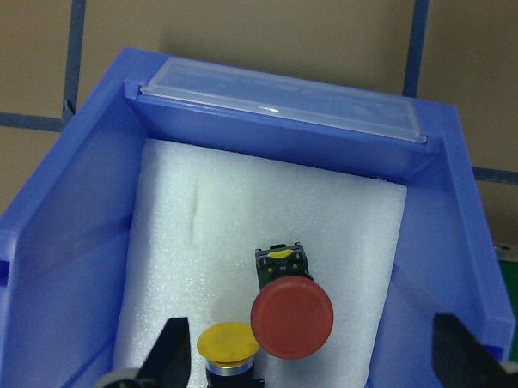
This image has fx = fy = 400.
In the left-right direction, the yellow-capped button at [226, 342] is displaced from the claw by 4.3cm left.
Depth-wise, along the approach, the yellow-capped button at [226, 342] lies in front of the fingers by 7.1cm.
